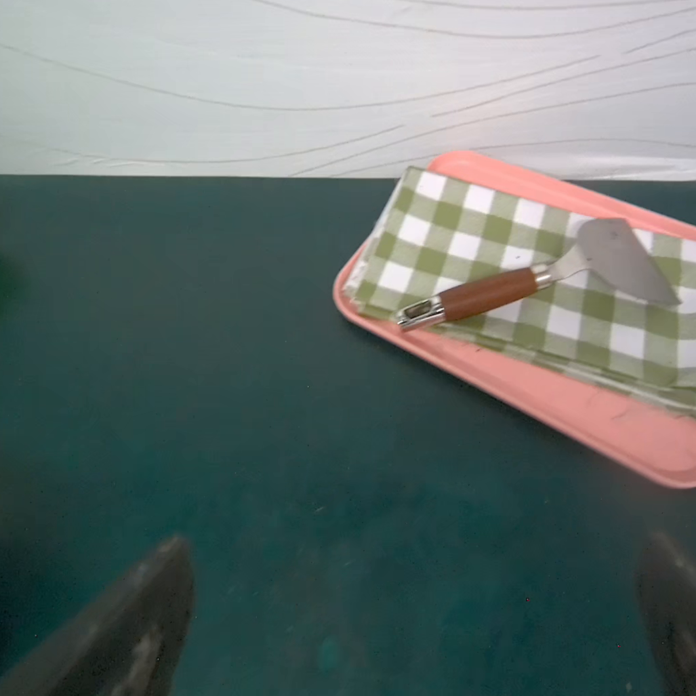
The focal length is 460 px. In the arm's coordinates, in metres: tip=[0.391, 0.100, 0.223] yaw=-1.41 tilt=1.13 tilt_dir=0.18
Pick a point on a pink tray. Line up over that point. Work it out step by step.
Pink tray: at (675, 448)
Where the gripper would land: (433, 645)
Gap right in the picture ≈ 0.167 m
Gap up in the picture ≈ 0.103 m
Picture right, in the arm's axes = (cos(yaw), sin(yaw)) = (cos(-1.41), sin(-1.41)) = (0.160, -0.987)
Picture up, in the arm's axes = (-sin(yaw), cos(yaw)) = (0.987, 0.160)
Move = gap right * picture right + gap up * picture up = 0.167 * (0.160, -0.987) + 0.103 * (0.987, 0.160) = (0.128, -0.148) m
Goal = tip + move = (0.391, 0.100) + (0.128, -0.148) = (0.519, -0.048) m
Distance to move = sqrt(0.128^2 + (-0.148)^2) = 0.196 m
Lined up to begin with (within 0.02 m)? 0.196 >= 0.02, so no
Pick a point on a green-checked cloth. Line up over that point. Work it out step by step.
Green-checked cloth: at (454, 232)
Where the gripper would land: (433, 645)
Gap right in the picture ≈ 0.028 m
Gap up in the picture ≈ 0.298 m
Picture right, in the arm's axes = (cos(yaw), sin(yaw)) = (cos(-1.41), sin(-1.41)) = (0.160, -0.987)
Picture up, in the arm's axes = (-sin(yaw), cos(yaw)) = (0.987, 0.160)
Move = gap right * picture right + gap up * picture up = 0.028 * (0.160, -0.987) + 0.298 * (0.987, 0.160) = (0.299, 0.020) m
Goal = tip + move = (0.391, 0.100) + (0.299, 0.020) = (0.690, 0.120) m
Distance to move = sqrt(0.299^2 + 0.020^2) = 0.300 m
Lined up to begin with (within 0.02 m)? 0.300 >= 0.02, so no
